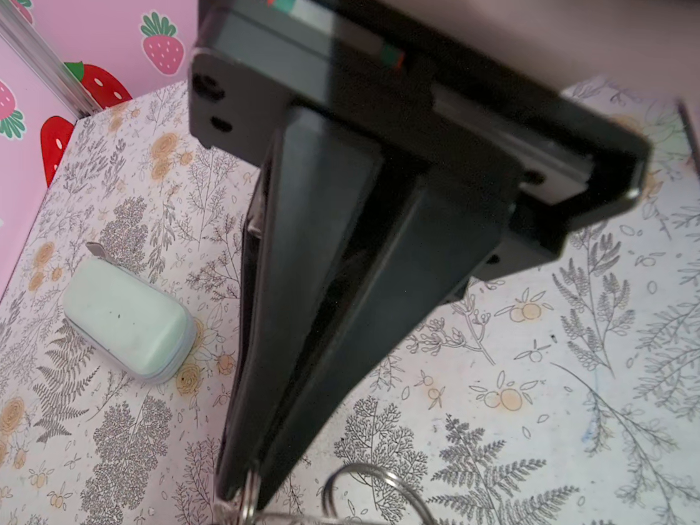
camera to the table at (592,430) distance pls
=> 276 millimetres.
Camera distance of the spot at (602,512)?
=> 256 millimetres.
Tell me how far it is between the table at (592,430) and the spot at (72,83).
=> 805 millimetres.
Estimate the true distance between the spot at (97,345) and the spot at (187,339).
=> 102 millimetres.
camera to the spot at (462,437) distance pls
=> 285 millimetres.
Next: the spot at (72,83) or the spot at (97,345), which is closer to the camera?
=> The spot at (97,345).
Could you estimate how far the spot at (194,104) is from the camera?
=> 96 millimetres.
